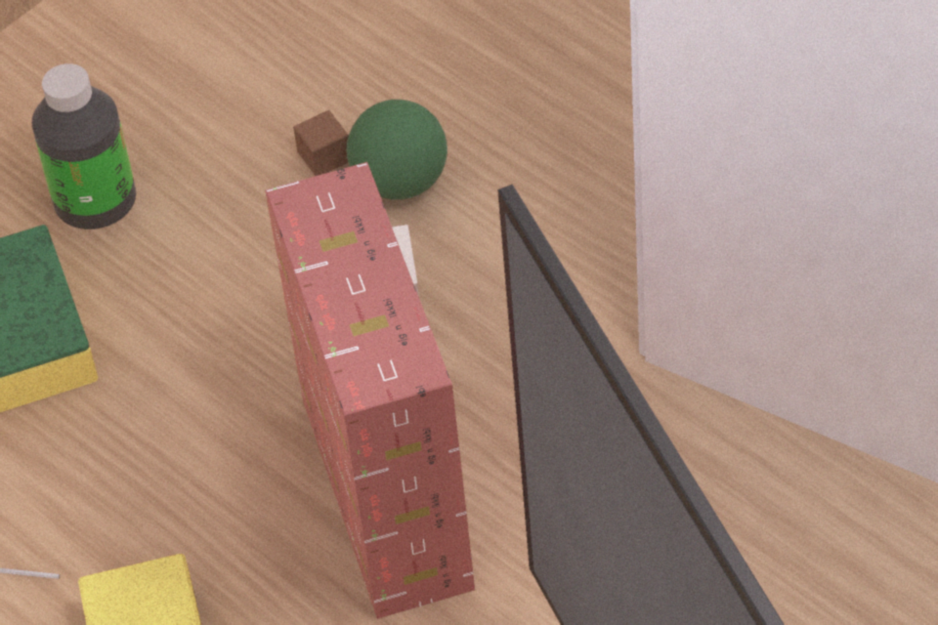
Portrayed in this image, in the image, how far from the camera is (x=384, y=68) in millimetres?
2012

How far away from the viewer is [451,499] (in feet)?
5.46

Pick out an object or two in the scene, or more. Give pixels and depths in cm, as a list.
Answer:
- box (373, 389): 158.1 cm
- ball (399, 147): 188.8 cm

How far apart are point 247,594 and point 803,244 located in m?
0.40

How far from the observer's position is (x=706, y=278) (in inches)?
68.58

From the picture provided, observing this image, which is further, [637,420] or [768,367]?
[768,367]

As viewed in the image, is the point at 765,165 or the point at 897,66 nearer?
the point at 897,66

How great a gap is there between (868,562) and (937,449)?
0.08 metres

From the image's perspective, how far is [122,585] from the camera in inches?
67.64

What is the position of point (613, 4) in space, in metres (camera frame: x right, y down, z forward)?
(0.101, -0.216, 2.037)

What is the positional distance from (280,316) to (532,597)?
27.2 cm

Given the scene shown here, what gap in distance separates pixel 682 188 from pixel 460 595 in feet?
0.92

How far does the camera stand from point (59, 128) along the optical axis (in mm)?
1872

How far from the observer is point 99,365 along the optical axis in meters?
1.87

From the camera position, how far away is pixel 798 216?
1.65 m

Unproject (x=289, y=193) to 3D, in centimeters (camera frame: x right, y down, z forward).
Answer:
(-10.3, -6.8, 167.1)

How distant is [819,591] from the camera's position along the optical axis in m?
1.73

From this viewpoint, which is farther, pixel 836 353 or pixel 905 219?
pixel 836 353
